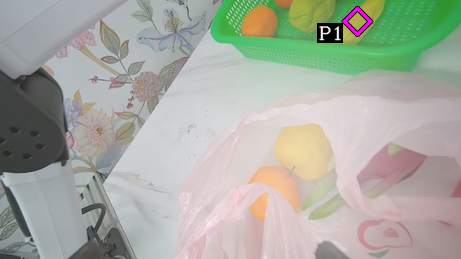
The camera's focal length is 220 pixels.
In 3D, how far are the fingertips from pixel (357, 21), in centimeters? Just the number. 40.1
